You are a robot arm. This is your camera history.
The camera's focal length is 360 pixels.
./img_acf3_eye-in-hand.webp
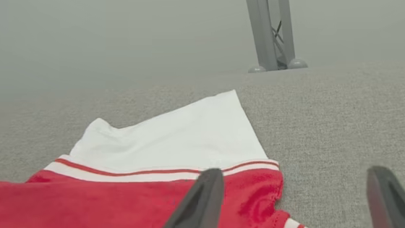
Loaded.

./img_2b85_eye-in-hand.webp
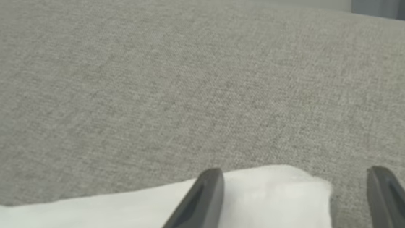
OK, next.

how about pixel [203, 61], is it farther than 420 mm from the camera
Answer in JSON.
{"answer": false}

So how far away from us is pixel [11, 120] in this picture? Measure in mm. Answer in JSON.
{"answer_mm": 182}

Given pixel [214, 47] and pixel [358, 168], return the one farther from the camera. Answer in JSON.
{"answer": "pixel [214, 47]"}

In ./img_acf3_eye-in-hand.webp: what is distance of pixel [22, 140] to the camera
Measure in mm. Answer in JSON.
{"answer_mm": 360}

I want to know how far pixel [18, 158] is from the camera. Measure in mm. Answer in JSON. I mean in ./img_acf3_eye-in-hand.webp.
{"answer_mm": 331}

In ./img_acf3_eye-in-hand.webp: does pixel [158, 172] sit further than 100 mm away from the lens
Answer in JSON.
{"answer": true}

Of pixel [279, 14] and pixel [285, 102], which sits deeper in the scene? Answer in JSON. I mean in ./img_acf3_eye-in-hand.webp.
{"answer": "pixel [279, 14]"}

